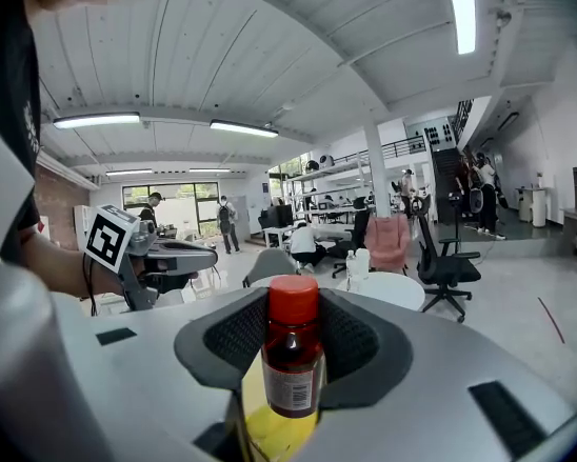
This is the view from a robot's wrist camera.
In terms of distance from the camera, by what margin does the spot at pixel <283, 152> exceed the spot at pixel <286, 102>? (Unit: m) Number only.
2.58
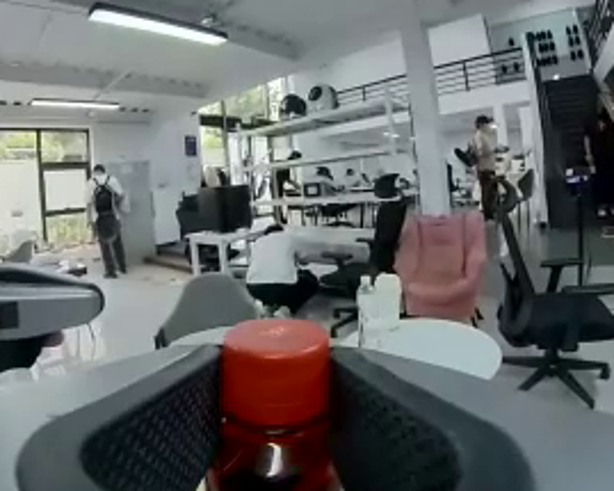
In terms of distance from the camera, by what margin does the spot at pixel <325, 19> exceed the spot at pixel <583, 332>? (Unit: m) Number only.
1.74
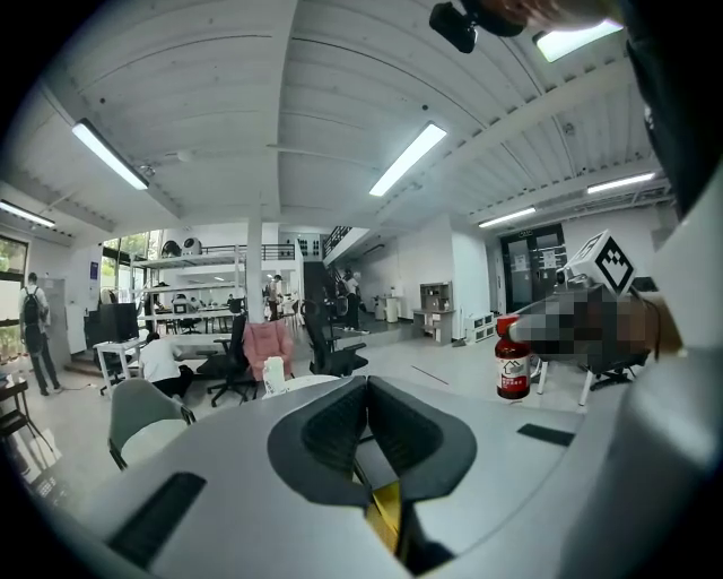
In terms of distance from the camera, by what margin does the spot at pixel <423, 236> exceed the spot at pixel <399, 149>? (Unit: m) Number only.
2.27
